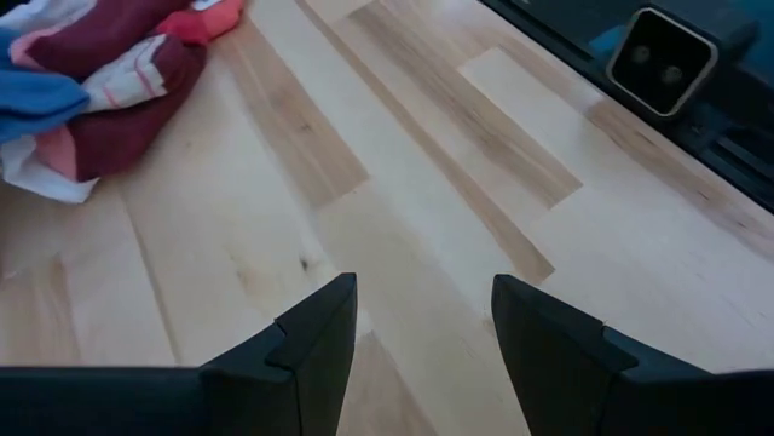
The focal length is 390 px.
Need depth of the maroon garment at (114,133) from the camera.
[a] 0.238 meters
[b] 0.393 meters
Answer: [a] 0.238 meters
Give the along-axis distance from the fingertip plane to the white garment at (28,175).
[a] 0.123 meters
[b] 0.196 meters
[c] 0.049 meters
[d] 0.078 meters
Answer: [a] 0.123 meters
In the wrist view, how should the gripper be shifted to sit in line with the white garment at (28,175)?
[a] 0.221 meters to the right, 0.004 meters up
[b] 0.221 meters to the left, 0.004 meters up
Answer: [b] 0.221 meters to the left, 0.004 meters up
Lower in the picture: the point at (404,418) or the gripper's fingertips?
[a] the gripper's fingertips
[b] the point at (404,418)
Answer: [b] the point at (404,418)
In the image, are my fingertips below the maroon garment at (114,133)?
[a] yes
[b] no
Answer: [a] yes
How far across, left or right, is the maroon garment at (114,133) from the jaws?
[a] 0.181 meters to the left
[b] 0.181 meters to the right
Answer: [a] 0.181 meters to the left
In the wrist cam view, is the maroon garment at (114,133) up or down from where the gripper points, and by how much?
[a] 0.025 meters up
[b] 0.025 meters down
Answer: [a] 0.025 meters up
